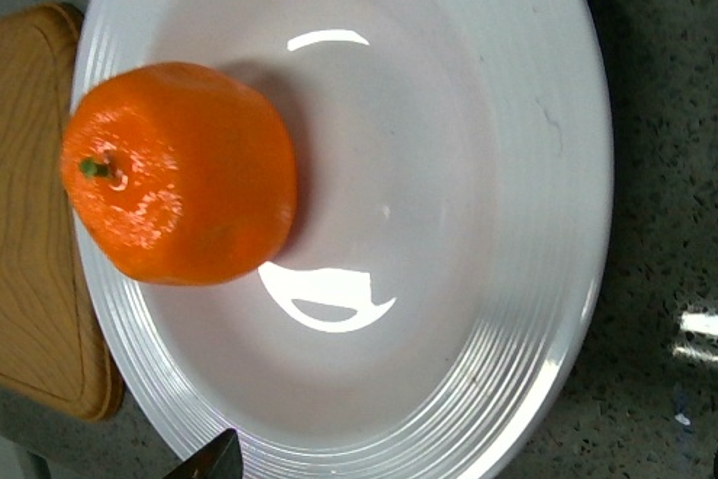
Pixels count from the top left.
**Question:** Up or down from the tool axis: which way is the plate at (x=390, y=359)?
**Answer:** down

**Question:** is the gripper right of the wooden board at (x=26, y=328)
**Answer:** yes

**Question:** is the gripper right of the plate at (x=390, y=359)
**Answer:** yes

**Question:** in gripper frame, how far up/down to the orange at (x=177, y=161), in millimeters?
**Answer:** up 26 millimeters

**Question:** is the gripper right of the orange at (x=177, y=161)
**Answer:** yes

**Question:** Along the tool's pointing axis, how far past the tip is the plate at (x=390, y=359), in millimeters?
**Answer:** 83 millimeters

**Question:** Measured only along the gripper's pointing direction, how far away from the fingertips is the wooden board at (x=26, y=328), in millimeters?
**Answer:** 202 millimeters

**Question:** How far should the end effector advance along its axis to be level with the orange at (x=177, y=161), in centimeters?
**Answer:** 8.6 centimeters

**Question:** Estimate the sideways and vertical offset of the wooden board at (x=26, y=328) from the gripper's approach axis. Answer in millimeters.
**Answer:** left 232 millimeters / down 101 millimeters

